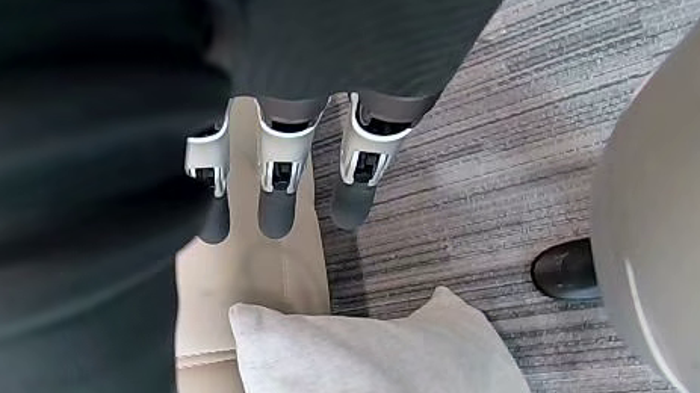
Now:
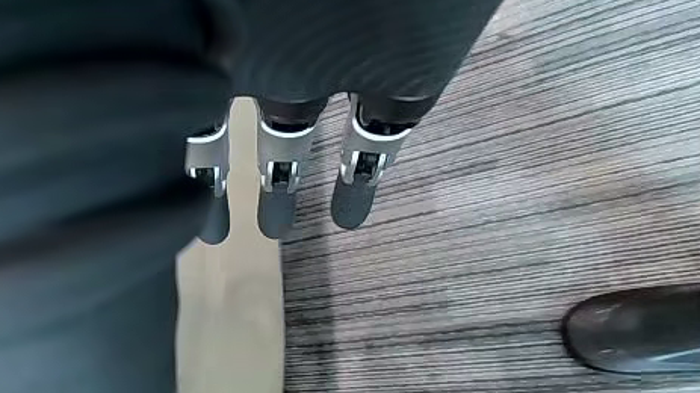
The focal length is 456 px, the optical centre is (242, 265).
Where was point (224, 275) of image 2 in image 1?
[286, 256]
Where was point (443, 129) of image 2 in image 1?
[437, 121]
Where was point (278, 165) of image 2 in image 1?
on the gripper
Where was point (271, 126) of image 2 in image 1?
on the gripper
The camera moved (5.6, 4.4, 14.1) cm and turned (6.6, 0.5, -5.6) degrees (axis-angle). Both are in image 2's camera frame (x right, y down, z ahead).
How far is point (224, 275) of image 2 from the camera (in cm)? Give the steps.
In image 1: (286, 256)
Lens distortion: small
Without the rotation = (286, 256) rotated by (-6.6, -0.5, 5.6) degrees = (280, 313)
Disparity in x = 280 - 224 = 56 px
Pixels from centre = 280 - 242 = 38 px
Depth = (focal length · move right - pixels from centre · move ahead) / disparity = (456 · 5.6 - 38 · 14.1) / 56 = (2553.6 - 535.8) / 56 = 2017.8 / 56 = 36.0 cm
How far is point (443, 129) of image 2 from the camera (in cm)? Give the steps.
In image 1: (437, 121)
Lens distortion: small
Without the rotation = (437, 121) rotated by (-6.6, -0.5, 5.6) degrees = (437, 196)
Disparity in y = 196 - 129 = 67 px
Pixels from centre = 196 - 265 = -69 px
Depth = (focal length · move down - pixels from centre · move ahead) / disparity = (456 · 4.4 - (-69) · 14.1) / 67 = (2006.4 - (-972.9)) / 67 = 2979.3 / 67 = 44.5 cm
